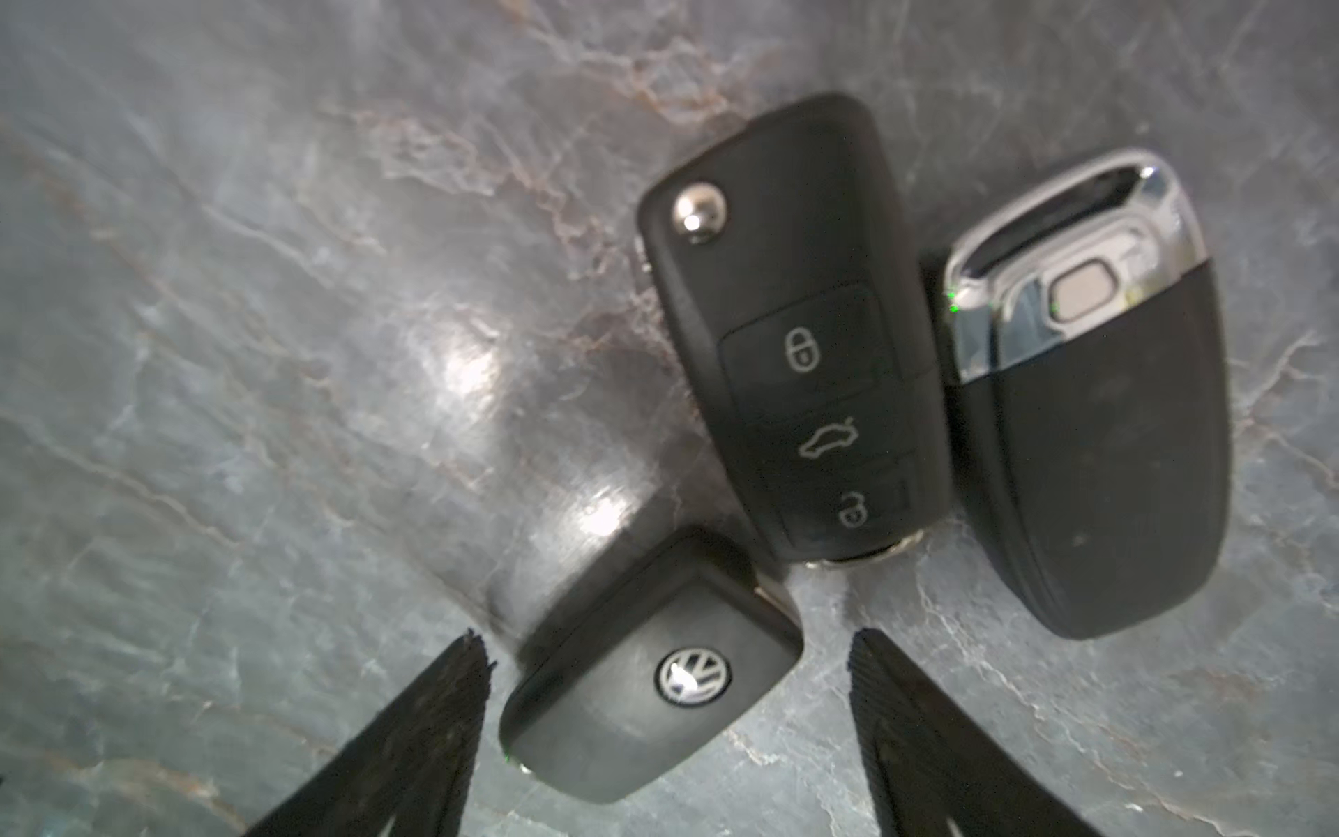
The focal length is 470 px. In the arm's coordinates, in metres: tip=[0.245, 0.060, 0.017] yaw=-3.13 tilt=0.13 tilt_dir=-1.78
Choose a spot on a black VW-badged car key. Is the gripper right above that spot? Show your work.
Black VW-badged car key: at (637, 674)
Spot straight below the gripper: (668, 666)
Gap right in the picture ≈ -0.006 m
Gap up in the picture ≈ 0.009 m
Picture right, in the arm's axes = (cos(yaw), sin(yaw)) = (cos(-3.13), sin(-3.13)) = (-1.000, -0.012)
Picture up, in the arm's axes = (-sin(yaw), cos(yaw)) = (0.012, -1.000)
Move = gap right * picture right + gap up * picture up = -0.006 * (-1.000, -0.012) + 0.009 * (0.012, -1.000) = (0.006, -0.009) m
Goal = tip + move = (0.245, 0.060) + (0.006, -0.009) = (0.251, 0.051) m
Length of the move = sqrt(0.006^2 + (-0.009)^2) = 0.011 m
Lined up (within 0.02 m)? 0.011 < 0.02, so yes
